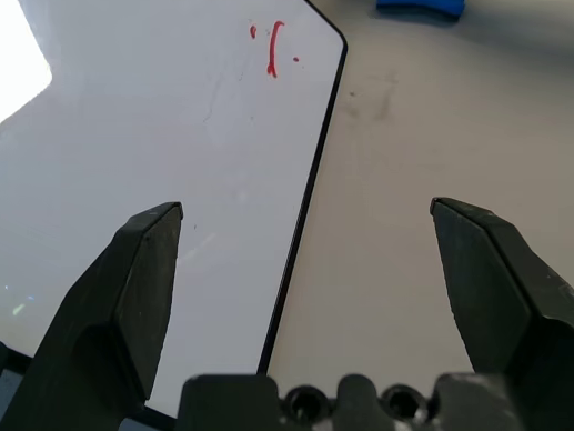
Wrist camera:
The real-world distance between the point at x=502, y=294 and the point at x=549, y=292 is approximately 0.3 inches.
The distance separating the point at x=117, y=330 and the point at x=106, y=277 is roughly 0.5 inches.
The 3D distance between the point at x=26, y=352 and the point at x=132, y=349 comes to 2.6 inches.
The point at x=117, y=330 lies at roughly 3.0 inches from the camera.
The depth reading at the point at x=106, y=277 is 3.3 inches.
